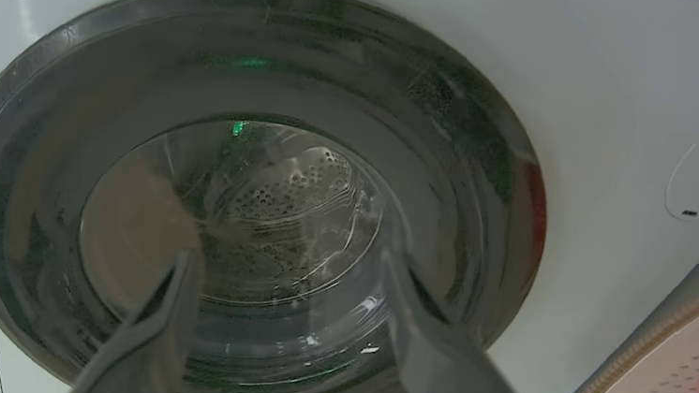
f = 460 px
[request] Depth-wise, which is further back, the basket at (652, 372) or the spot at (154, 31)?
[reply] the basket at (652, 372)
